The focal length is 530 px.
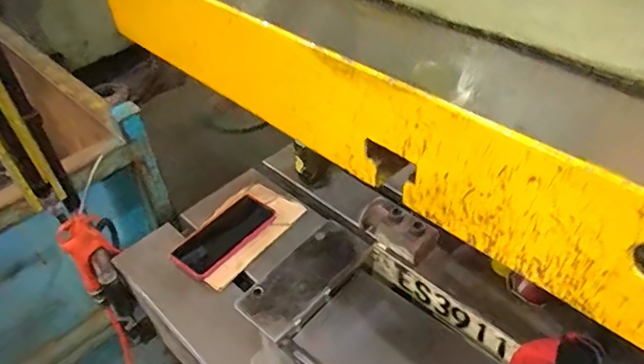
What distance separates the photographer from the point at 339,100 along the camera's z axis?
0.34 metres

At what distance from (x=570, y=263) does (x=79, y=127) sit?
1.42 metres

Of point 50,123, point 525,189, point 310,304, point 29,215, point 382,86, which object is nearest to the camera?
point 525,189

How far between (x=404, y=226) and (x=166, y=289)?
38.5 centimetres

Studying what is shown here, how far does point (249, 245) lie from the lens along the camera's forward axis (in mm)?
811

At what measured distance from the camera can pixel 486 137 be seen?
262mm

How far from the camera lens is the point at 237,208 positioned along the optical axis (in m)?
0.87

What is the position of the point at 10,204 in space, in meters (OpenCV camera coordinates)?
(-0.549, 0.040, 0.924)

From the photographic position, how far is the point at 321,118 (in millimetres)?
365

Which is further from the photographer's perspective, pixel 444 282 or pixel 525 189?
pixel 444 282

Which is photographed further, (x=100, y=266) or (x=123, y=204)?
(x=123, y=204)

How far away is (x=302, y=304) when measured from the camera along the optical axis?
0.58m

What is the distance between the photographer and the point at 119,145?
3.292 ft

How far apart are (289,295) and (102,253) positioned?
0.39 metres

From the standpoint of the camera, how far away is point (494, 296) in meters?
0.59

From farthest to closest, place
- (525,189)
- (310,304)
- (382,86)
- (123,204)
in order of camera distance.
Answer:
(123,204) → (310,304) → (382,86) → (525,189)

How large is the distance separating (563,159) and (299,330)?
404 millimetres

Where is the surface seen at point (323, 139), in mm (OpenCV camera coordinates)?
(1, -30, 373)

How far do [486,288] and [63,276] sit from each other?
2.974ft

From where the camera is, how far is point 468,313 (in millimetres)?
577

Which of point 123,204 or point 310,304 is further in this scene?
point 123,204

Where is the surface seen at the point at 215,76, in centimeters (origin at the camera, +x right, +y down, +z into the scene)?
(-9.2, -9.1, 45.5)

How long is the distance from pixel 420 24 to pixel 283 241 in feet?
1.75
